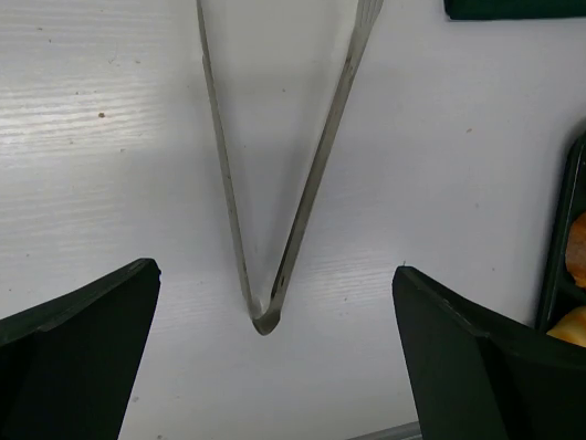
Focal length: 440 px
**Question:** So how far away from us is the spot at pixel (87, 21) in this picture?
[A] 21.4 inches
[B] 10.0 inches
**Answer:** B

**Question:** So how far away from us is the spot at pixel (230, 117) in this picture?
[A] 11.3 inches
[B] 5.4 inches
[C] 49.9 inches
[D] 23.8 inches
**Answer:** A

**Question:** So how far away from us is the spot at pixel (571, 421) in this picture?
[A] 2.2 inches
[B] 0.8 inches
[C] 1.3 inches
**Answer:** A

**Question:** So how far away from us is the spot at pixel (284, 196) in this picture?
[A] 7.1 inches
[B] 20.8 inches
[C] 35.5 inches
[D] 12.2 inches
**Answer:** D

**Question:** So how far away from us is the spot at pixel (41, 262) in this picture?
[A] 10.9 inches
[B] 21.5 inches
**Answer:** A

**Question:** So how far away from us is the spot at pixel (282, 396) in this picture?
[A] 13.6 inches
[B] 23.0 inches
**Answer:** A

